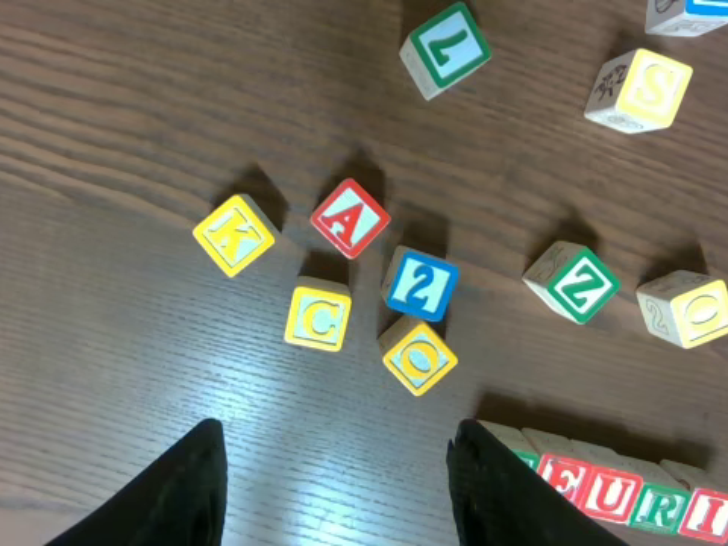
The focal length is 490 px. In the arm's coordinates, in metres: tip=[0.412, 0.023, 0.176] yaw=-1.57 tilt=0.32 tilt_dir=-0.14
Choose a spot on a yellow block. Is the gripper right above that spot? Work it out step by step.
Yellow block: at (319, 316)
Going straight down, the gripper lands at: (318, 299)
Offset right in the picture ~ 0.000 m
Offset up in the picture ~ -0.009 m
Picture right, in the arm's axes = (cos(yaw), sin(yaw)) = (cos(-1.57), sin(-1.57)) = (0.001, -1.000)
Picture up, in the arm's axes = (-sin(yaw), cos(yaw)) = (1.000, 0.001)
Move = offset right * picture right + offset up * picture up = 0.000 * (0.001, -1.000) + (-0.009) * (1.000, 0.001) = (-0.009, 0.000) m
Target = tip + move = (0.412, 0.023) + (-0.009, 0.000) = (0.403, 0.023) m
Distance to move = sqrt((-0.009)**2 + 0.000**2) = 0.009 m
Lined up (within 0.02 m)? 0.009 < 0.02, so yes
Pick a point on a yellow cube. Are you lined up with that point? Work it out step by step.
Yellow cube: at (234, 232)
Going straight down, the gripper lands at: (318, 299)
Offset right in the picture ~ -0.042 m
Offset up in the picture ~ 0.032 m
Picture right, in the arm's axes = (cos(yaw), sin(yaw)) = (cos(-1.57), sin(-1.57)) = (0.001, -1.000)
Picture up, in the arm's axes = (-sin(yaw), cos(yaw)) = (1.000, 0.001)
Move = offset right * picture right + offset up * picture up = -0.042 * (0.001, -1.000) + 0.032 * (1.000, 0.001) = (0.032, 0.042) m
Target = tip + move = (0.412, 0.023) + (0.032, 0.042) = (0.444, 0.065) m
Distance to move = sqrt(0.032**2 + 0.042**2) = 0.053 m
Lined up (within 0.02 m)? 0.053 >= 0.02, so no
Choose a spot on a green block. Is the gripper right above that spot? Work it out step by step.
Green block: at (662, 501)
Going straight down, the gripper lands at: (318, 299)
Offset right in the picture ~ 0.192 m
Offset up in the picture ~ -0.115 m
Picture right, in the arm's axes = (cos(yaw), sin(yaw)) = (cos(-1.57), sin(-1.57)) = (0.001, -1.000)
Picture up, in the arm's axes = (-sin(yaw), cos(yaw)) = (1.000, 0.001)
Move = offset right * picture right + offset up * picture up = 0.192 * (0.001, -1.000) + (-0.115) * (1.000, 0.001) = (-0.115, -0.192) m
Target = tip + move = (0.412, 0.023) + (-0.115, -0.192) = (0.297, -0.169) m
Distance to move = sqrt((-0.115)**2 + (-0.192)**2) = 0.224 m
Lined up (within 0.02 m)? 0.224 >= 0.02, so no
